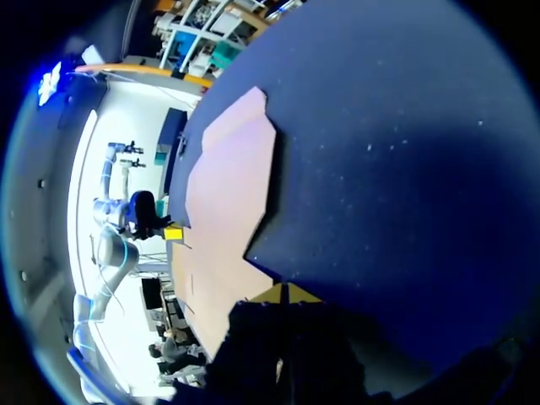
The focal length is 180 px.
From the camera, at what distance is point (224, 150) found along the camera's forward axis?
0.207 metres

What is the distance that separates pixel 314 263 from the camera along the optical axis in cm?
9.8

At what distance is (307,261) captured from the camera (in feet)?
0.334

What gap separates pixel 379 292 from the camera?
6.8 centimetres

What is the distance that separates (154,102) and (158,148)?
2.323 metres

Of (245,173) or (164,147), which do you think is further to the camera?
(164,147)

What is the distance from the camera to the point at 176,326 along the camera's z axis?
7.598 ft

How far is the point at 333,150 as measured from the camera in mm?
94

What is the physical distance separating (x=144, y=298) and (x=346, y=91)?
2.181 meters

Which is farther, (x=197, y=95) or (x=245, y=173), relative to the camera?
(x=197, y=95)

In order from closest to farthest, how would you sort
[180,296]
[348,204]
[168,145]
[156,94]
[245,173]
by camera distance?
[348,204], [245,173], [180,296], [168,145], [156,94]

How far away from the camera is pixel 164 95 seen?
2.191 meters

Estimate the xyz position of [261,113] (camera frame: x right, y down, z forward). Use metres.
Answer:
(-0.020, -0.102, 0.153)

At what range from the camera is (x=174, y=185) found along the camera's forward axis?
22.09 inches

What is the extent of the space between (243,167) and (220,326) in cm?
19.6

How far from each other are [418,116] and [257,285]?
154 millimetres

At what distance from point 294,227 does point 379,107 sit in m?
0.089

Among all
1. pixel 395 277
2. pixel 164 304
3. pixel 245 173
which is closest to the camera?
pixel 395 277

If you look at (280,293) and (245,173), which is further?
(245,173)

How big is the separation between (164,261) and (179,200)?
1.689 m

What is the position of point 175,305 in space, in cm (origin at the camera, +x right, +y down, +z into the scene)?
(-165.4, 136.8, 209.8)

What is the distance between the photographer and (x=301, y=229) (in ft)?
0.351

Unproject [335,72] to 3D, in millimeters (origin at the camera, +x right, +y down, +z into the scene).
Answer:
(38, -104, 92)
